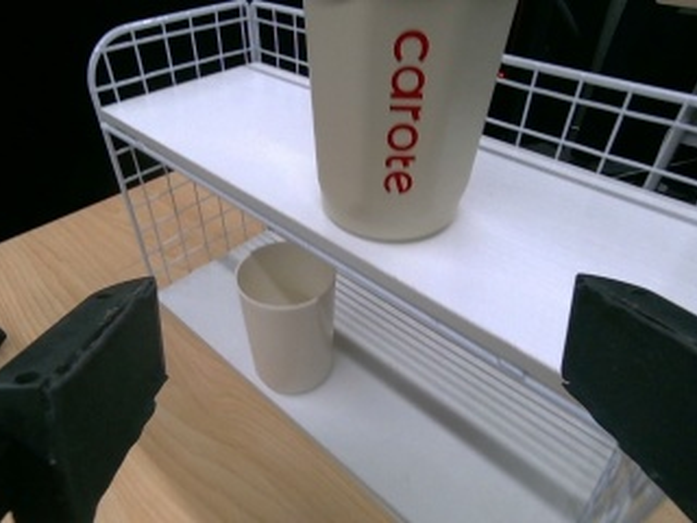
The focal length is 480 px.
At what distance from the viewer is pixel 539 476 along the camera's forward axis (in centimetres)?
32.7

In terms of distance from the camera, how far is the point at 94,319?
0.073 metres

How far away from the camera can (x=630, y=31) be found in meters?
1.704

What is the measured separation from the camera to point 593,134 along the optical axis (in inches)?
71.52

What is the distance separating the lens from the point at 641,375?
78 mm

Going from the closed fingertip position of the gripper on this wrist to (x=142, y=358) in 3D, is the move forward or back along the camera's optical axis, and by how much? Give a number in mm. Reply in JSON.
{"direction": "back", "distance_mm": 31}

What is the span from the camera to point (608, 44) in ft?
5.366

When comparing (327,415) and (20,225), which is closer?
(327,415)

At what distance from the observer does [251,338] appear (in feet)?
1.123

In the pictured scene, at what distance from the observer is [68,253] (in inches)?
20.45

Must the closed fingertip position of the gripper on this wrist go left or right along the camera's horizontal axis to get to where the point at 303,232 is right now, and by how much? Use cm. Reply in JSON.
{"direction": "left", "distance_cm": 2.5}

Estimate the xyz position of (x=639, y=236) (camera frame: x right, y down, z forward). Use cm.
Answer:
(14.7, -1.3, 24.7)

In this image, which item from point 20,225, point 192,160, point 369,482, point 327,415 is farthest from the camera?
point 20,225

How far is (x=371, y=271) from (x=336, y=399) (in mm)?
180

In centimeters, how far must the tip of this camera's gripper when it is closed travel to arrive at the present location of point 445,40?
10.7

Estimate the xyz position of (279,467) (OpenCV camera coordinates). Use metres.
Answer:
(-0.050, 0.150, 0.342)

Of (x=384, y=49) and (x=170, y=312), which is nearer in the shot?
(x=384, y=49)

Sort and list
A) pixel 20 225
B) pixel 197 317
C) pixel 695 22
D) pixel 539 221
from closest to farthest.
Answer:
pixel 539 221, pixel 197 317, pixel 20 225, pixel 695 22

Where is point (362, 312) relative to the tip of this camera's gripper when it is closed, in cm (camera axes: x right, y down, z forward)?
(1.0, 4.1, 32.7)

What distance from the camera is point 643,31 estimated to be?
169.2cm

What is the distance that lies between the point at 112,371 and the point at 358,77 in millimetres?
147

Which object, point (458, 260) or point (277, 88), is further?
point (277, 88)

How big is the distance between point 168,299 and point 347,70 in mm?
334

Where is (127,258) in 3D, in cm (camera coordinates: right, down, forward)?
(-24.7, -0.4, 51.5)

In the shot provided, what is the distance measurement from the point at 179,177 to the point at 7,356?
32.5cm

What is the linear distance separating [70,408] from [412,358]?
35.8 centimetres

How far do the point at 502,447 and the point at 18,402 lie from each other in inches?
13.45
